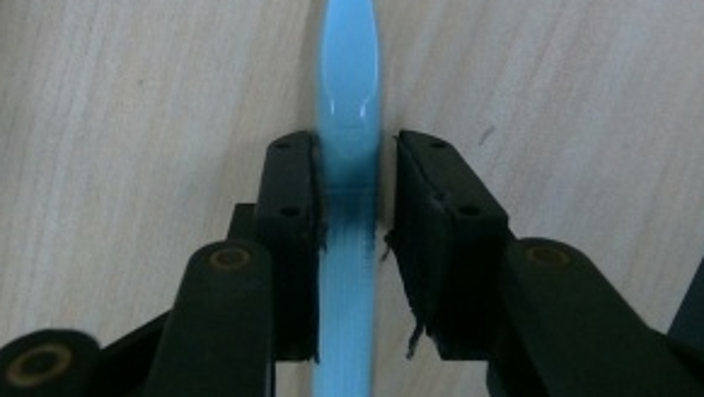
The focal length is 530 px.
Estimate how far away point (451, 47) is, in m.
0.104
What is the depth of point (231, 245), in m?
0.069
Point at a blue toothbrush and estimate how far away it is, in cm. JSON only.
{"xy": [352, 66], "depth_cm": 10.2}
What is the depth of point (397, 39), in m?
0.103
